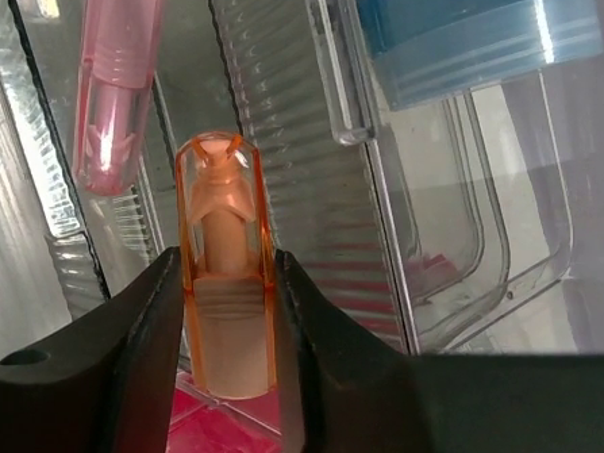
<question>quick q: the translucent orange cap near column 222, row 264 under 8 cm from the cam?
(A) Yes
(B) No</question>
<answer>(B)</answer>
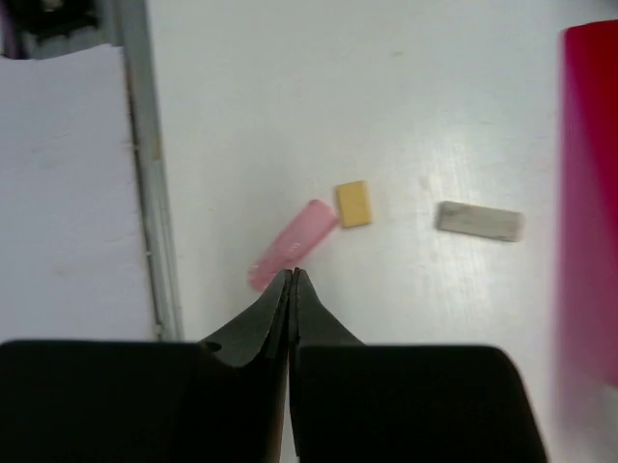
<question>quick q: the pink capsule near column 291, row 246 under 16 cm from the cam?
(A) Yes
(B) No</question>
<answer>(B)</answer>
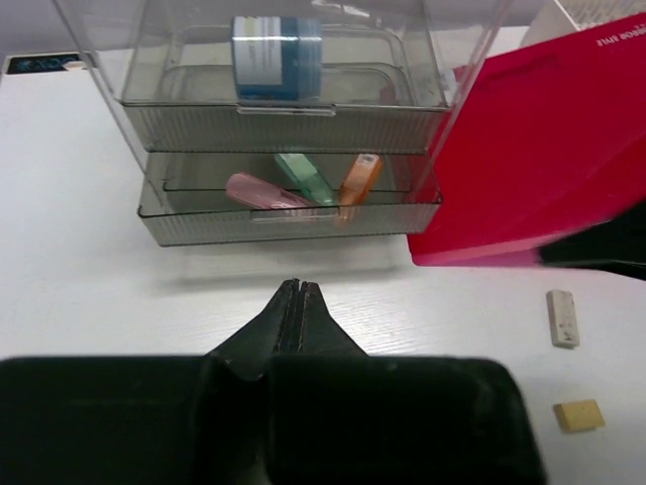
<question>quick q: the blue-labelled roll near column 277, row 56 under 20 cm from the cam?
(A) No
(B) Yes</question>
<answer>(A)</answer>
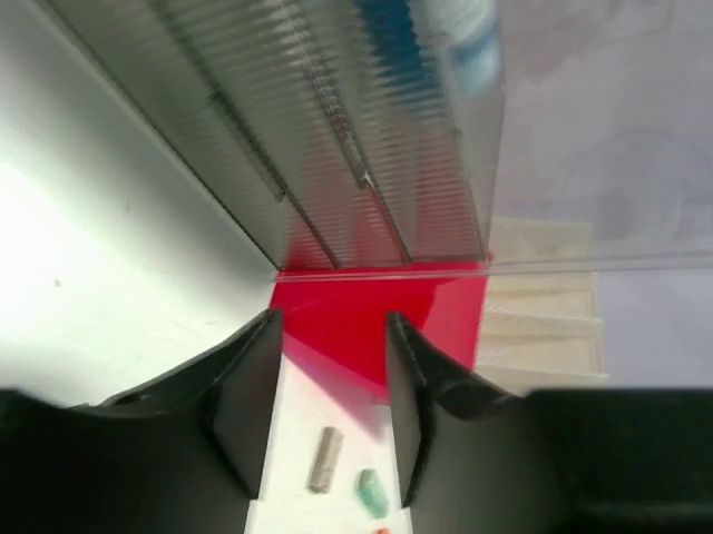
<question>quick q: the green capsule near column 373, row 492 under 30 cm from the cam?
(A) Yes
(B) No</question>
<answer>(B)</answer>
